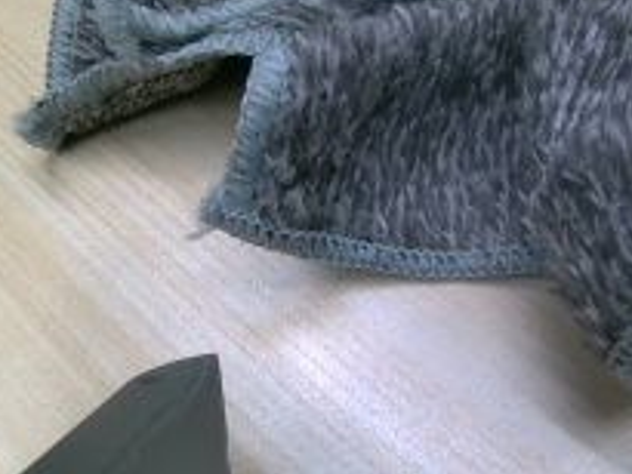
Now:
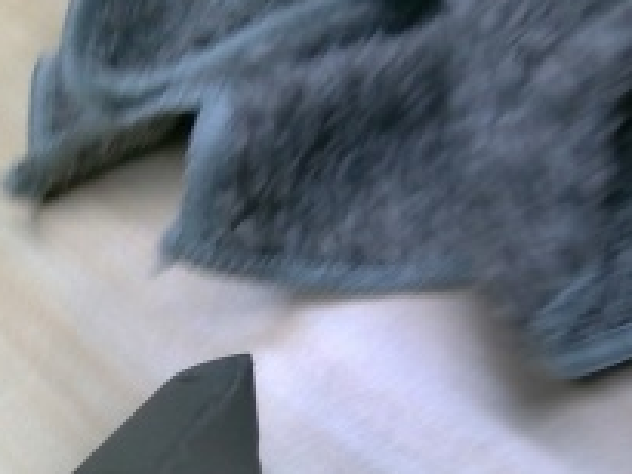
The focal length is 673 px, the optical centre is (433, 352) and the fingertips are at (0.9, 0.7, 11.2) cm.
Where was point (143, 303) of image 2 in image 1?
[169, 268]
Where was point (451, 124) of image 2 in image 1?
[520, 99]
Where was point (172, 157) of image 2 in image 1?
[204, 109]
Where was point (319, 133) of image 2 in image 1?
[381, 96]
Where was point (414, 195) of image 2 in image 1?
[475, 174]
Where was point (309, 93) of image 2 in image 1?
[375, 51]
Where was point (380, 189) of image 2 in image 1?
[439, 164]
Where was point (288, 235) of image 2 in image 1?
[338, 207]
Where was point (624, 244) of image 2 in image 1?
out of view
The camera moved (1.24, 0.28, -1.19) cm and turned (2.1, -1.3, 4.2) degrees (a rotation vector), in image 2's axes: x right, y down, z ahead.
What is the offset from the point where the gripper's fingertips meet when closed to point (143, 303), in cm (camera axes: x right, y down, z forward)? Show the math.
Same point in image 1: (169, 268)
Lens distortion: small
Without the rotation = (169, 268) rotated by (-2.1, 1.3, -4.2) degrees = (183, 312)
Disparity in x = 183 − 143 = 40 px
Pixels from centre = 183 − 433 = -250 px
Depth = (focal length × move right − pixels from centre × move ahead) / disparity = (673 × 1.24 − (-250) × (-1.19)) / 40 = (834.52 − 297.5) / 40 = 537.02 / 40 = 13.4 cm
Right of the camera = (x − centre x) × depth / focal length = (143 − 433) × 13.4 / 673 = -5.8 cm
Down from the camera = (y − centre y) × depth / focal length = (303 − 352) × 13.4 / 673 = -1.0 cm
Offset = (right, down, depth) − fingertips = (-5.8, -1.0, 13.4) − (0.9, 0.7, 11.2) = (-6.7, -1.7, 2.2) cm
Between the fingers? no
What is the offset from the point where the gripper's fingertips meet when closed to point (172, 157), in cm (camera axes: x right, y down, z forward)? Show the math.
Same point in image 1: (204, 109)
Lens distortion: small
Without the rotation = (204, 109) rotated by (-2.1, 1.3, -4.2) degrees = (208, 155)
Disparity in x = 208 − 172 = 36 px
Pixels from centre = 208 − 433 = -225 px
Depth = (focal length × move right − pixels from centre × move ahead) / disparity = (673 × 1.24 − (-225) × (-1.19)) / 36 = (834.52 − 267.75) / 36 = 566.77 / 36 = 15.7 cm
Right of the camera = (x − centre x) × depth / focal length = (172 − 433) × 15.7 / 673 = -6.1 cm
Down from the camera = (y − centre y) × depth / focal length = (157 − 352) × 15.7 / 673 = -4.5 cm
Offset = (right, down, depth) − fingertips = (-6.1, -4.5, 15.7) − (0.9, 0.7, 11.2) = (-7.0, -5.2, 4.5) cm
Between the fingers? no
